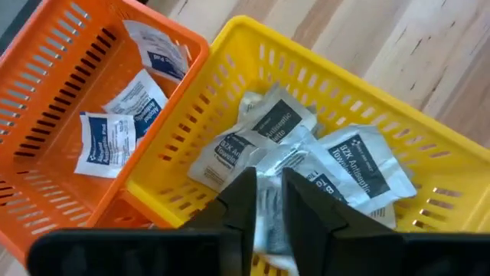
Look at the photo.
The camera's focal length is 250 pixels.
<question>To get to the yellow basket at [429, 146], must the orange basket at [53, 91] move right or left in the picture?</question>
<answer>Right</answer>
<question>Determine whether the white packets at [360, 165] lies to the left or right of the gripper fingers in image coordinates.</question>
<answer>Right</answer>
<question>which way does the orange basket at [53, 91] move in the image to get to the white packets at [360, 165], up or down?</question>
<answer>Down</answer>
